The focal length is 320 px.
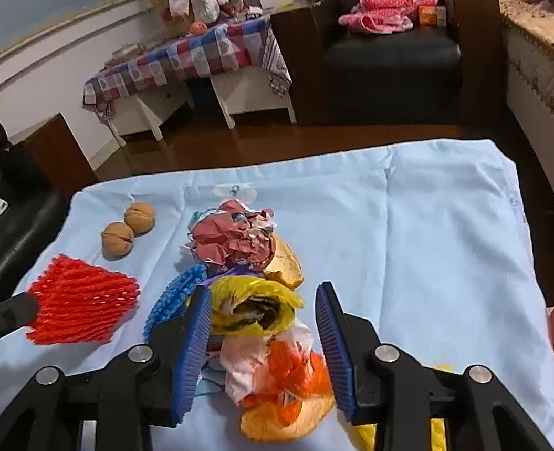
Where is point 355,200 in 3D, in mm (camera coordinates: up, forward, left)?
(22, 281, -70)

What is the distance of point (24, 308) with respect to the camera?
148 millimetres

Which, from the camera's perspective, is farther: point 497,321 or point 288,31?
point 288,31

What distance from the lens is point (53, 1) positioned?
4.168 ft

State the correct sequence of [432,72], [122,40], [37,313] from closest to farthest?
[37,313], [432,72], [122,40]

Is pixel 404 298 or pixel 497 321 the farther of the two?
pixel 404 298

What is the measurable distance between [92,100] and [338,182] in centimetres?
199.6

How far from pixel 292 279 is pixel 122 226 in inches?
7.72

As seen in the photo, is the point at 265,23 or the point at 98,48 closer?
the point at 265,23

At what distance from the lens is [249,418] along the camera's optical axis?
14.7cm

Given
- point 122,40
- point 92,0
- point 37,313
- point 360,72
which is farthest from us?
point 122,40

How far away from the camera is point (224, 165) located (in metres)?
1.413

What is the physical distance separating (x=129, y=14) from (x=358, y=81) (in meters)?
1.819

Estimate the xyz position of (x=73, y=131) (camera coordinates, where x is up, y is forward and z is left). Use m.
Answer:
(0.572, 1.664, 1.265)

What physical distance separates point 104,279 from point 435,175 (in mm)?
278

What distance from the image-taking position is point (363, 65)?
3.653 ft

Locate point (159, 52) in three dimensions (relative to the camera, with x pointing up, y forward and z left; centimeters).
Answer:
(87.5, 139.6, 59.2)

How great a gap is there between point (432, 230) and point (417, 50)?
108.9cm

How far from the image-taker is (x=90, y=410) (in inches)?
2.44

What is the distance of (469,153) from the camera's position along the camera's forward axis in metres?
0.264

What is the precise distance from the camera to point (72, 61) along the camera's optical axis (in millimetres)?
1532

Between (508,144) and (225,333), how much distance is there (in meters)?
1.297

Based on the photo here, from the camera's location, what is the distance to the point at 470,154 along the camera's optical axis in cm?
26.3
